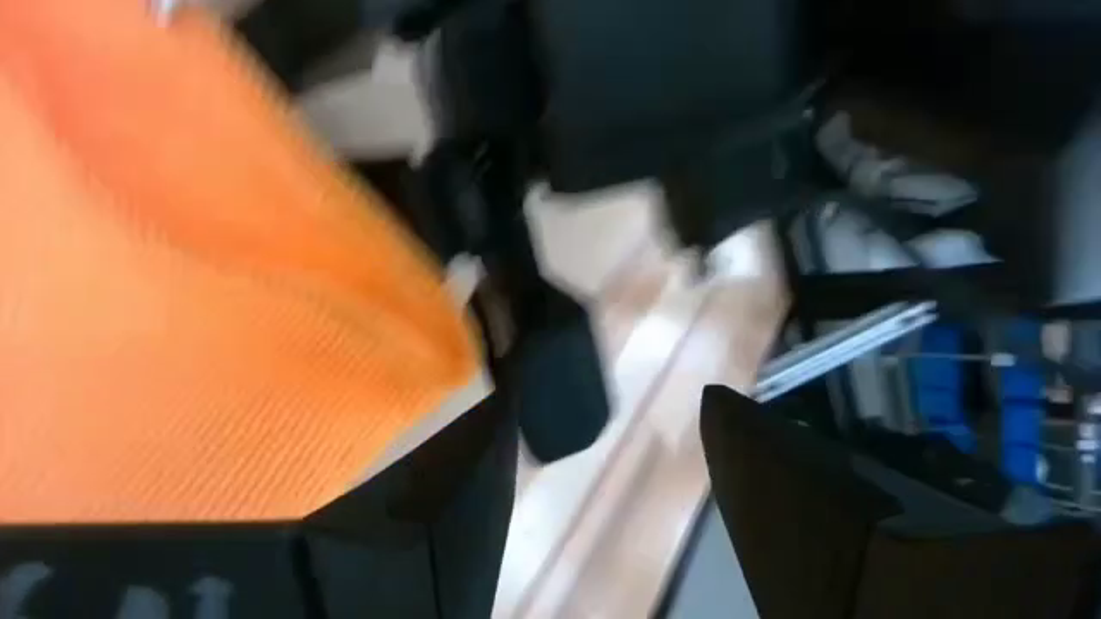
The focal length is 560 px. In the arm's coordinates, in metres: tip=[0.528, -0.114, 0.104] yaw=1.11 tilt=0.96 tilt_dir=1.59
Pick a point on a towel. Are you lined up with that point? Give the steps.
Towel: pixel (191, 310)
Going straight down, the gripper lands at: (346, 387)
Gap right in the image ~ -0.045 m
Gap up in the image ~ 0.021 m
Image right, in the arm's axes = (cos(yaw), sin(yaw)) = (cos(1.11), sin(1.11)) = (0.445, 0.896)
Image up, in the arm's axes = (-sin(yaw), cos(yaw)) = (-0.896, 0.445)
Move = gap right * image right + gap up * image up = -0.045 * (0.445, 0.896) + 0.021 * (-0.896, 0.445) = (-0.039, -0.031) m
New position = tip + move = (0.528, -0.114) + (-0.039, -0.031) = (0.489, -0.145) m
Distance to move = sqrt((-0.039)**2 + (-0.031)**2) = 0.050 m
Lined up (within 0.02 m)? 0.050 >= 0.02, so no
